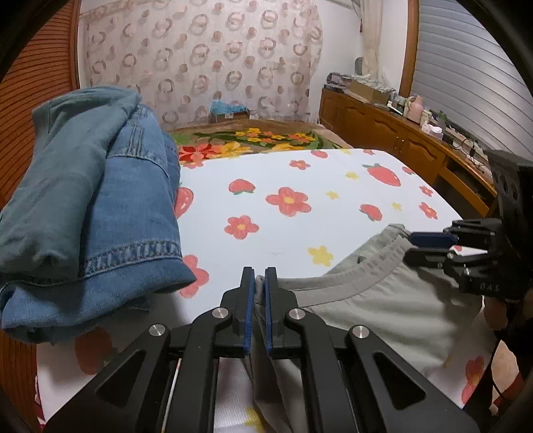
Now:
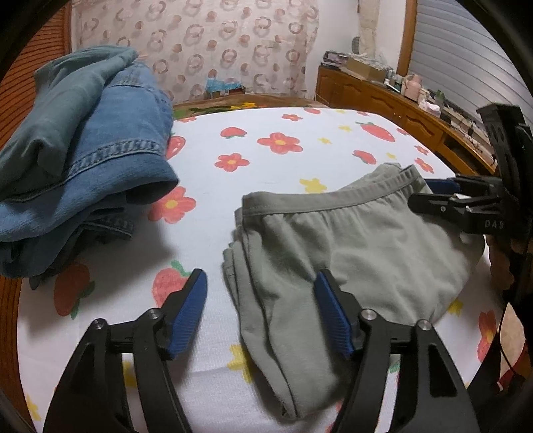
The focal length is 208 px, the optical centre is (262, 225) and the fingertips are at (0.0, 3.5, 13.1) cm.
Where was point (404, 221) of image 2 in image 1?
[400, 300]
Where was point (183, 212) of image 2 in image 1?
[197, 286]
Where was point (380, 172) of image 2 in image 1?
[383, 239]
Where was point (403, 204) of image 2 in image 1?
[400, 281]
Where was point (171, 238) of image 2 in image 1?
[187, 313]
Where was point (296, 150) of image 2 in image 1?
[304, 209]
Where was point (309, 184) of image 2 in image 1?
[317, 254]
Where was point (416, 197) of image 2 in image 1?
[414, 253]
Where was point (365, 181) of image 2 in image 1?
[370, 250]
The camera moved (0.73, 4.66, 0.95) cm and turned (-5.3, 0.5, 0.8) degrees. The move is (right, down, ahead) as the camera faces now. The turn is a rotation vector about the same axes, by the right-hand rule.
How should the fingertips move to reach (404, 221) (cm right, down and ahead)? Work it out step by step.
In image 1: (400, 300)
Lens distortion: too large to triangulate
Depth by eye: about 15.3 cm
Right of the camera: about 12.6 cm
Down from the camera: about -0.3 cm
From the fingertips = (right, down, depth) - fingertips = (12.6, -0.3, 15.3) - (0.0, 3.5, 13.1) = (12.6, -3.8, 2.2) cm
Is that point where the fingertips would close? no
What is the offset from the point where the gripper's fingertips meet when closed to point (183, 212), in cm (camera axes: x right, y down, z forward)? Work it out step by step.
In image 1: (197, 286)
Lens distortion: too large to triangulate
Depth by eye: about 15.8 cm
Right of the camera: about -6.3 cm
Down from the camera: about -1.0 cm
From the fingertips = (right, down, depth) - fingertips = (-6.3, -1.0, 15.8) - (0.0, 3.5, 13.1) = (-6.3, -4.5, 2.7) cm
Is that point where the fingertips would close? no
